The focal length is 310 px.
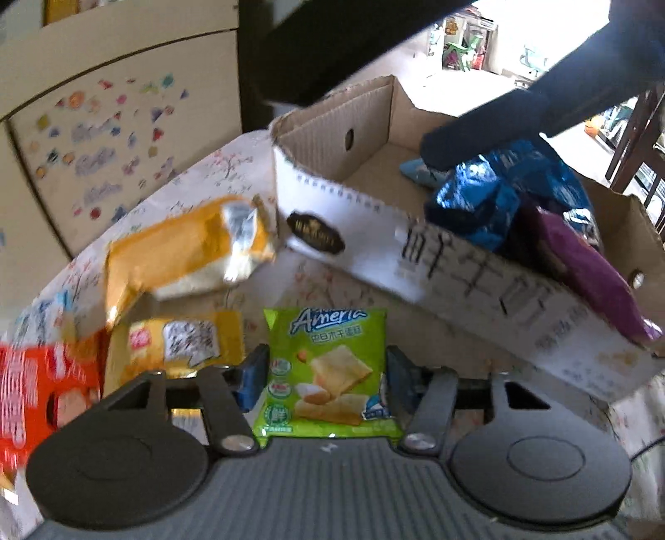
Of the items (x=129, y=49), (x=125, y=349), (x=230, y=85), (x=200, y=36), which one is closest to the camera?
(x=125, y=349)

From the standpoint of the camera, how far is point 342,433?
4.68 inches

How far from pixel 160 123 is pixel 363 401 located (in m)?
0.301

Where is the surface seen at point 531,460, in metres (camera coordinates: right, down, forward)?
(0.043, 0.039, 0.046)

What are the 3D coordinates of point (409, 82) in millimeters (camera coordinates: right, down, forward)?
(179, -435, 574)

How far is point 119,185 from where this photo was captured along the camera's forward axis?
0.236m

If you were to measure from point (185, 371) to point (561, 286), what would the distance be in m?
0.186

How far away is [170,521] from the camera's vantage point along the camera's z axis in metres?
0.035

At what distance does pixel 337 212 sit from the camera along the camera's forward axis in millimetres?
167

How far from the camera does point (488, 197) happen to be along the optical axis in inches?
6.33

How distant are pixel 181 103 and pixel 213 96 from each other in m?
0.049

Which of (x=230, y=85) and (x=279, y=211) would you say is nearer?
(x=279, y=211)

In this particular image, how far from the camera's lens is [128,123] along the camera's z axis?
0.213 m

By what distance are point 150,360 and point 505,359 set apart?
0.201 m

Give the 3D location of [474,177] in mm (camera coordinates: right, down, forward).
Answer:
(87, -60, 165)

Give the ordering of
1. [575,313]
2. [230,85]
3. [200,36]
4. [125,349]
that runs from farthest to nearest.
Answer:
[230,85] → [200,36] → [125,349] → [575,313]

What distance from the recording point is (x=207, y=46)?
242 mm

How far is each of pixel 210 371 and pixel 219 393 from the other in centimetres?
1.6

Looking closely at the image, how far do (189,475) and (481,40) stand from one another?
459.0 centimetres

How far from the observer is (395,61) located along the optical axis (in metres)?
0.452

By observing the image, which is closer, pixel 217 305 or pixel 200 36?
pixel 217 305

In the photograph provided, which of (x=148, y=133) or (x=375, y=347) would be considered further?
(x=148, y=133)

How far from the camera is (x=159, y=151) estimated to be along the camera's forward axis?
0.262 metres
